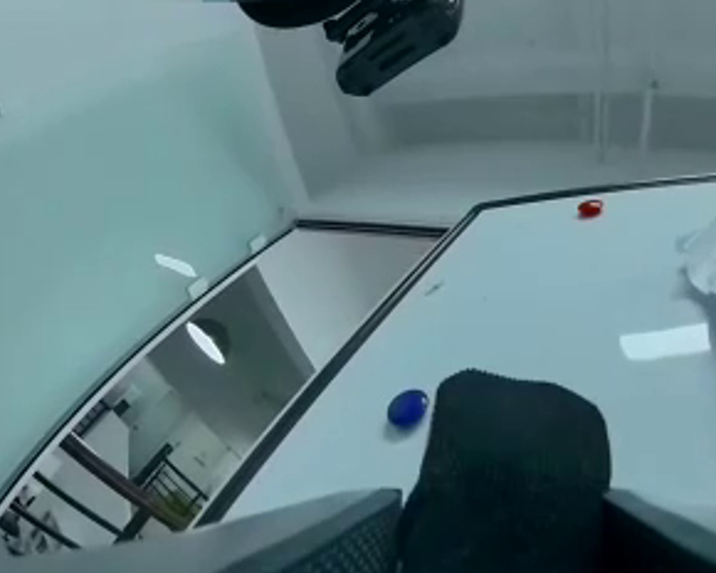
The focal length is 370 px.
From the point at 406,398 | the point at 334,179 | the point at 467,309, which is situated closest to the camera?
the point at 406,398

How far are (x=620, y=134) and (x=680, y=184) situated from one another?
190.6cm

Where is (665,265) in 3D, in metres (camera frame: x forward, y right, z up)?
(0.215, 0.223, 0.020)

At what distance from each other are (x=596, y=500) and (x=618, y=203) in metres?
0.360

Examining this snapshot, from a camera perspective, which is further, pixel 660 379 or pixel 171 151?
pixel 171 151

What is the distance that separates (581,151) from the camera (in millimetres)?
1745

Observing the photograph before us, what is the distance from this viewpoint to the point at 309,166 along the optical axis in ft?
7.914

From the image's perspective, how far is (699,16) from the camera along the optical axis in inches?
43.26

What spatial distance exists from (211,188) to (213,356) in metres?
0.699

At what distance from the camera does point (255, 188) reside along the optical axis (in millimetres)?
1838

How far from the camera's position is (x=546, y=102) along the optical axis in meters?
1.898

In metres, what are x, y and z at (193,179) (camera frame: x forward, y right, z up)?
(1.610, -0.695, 0.440)

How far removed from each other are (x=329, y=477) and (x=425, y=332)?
0.456 ft

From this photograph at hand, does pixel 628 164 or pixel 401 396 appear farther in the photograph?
pixel 628 164

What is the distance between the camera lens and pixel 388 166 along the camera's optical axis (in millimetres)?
2363

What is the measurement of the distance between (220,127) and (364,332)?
1.602m

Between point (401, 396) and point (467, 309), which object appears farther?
point (467, 309)

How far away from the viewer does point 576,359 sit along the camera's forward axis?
0.196m

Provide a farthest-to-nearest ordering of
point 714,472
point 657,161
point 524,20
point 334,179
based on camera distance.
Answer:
1. point 334,179
2. point 524,20
3. point 657,161
4. point 714,472

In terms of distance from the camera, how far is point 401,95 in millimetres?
2462

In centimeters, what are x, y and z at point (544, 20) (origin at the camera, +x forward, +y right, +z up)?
(162.7, 87.3, 146.3)

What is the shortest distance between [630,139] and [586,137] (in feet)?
0.872

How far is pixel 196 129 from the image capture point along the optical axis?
157.8 cm
